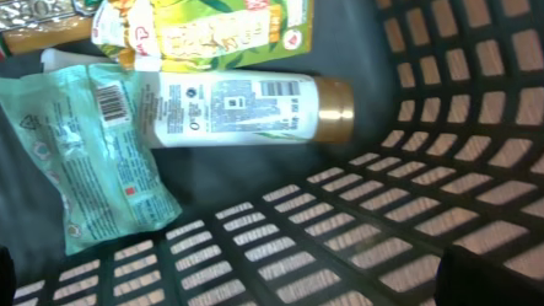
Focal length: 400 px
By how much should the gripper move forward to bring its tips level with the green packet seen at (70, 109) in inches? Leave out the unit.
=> 5.3
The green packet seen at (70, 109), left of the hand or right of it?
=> left
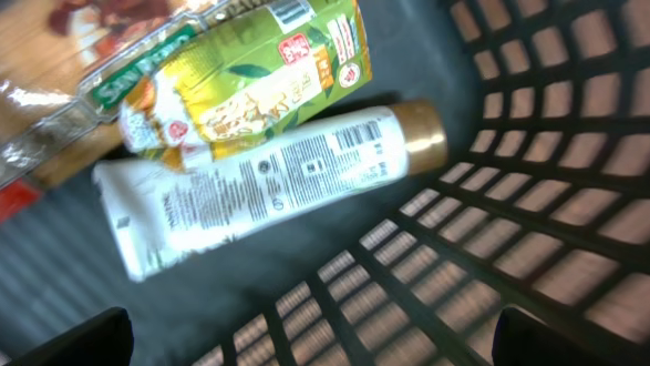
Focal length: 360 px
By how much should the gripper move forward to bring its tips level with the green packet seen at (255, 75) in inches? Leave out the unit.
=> 4.5
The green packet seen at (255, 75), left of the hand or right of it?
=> left
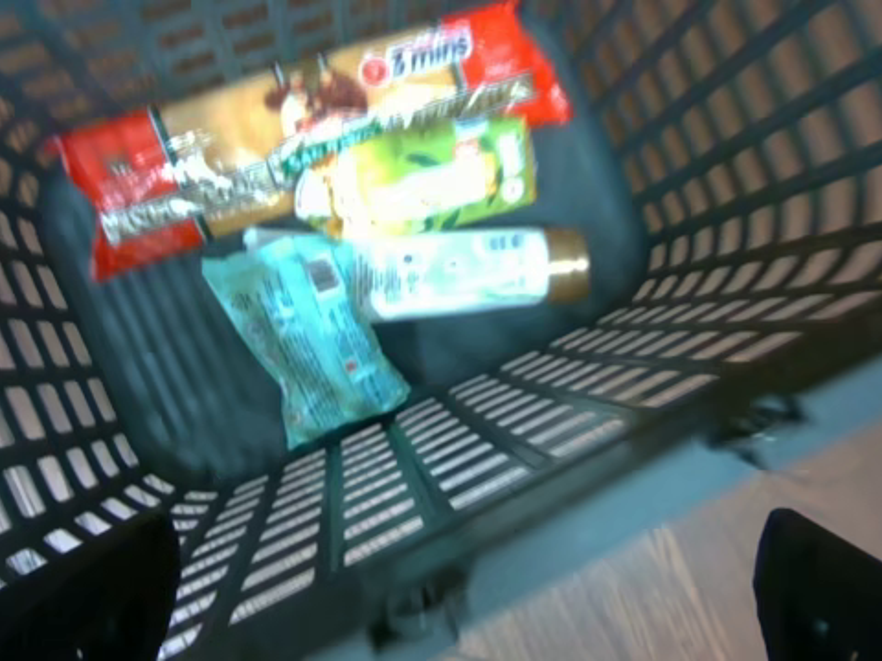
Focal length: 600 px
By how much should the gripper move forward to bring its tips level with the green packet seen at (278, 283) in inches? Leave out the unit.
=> 9.0
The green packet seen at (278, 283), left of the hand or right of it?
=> left
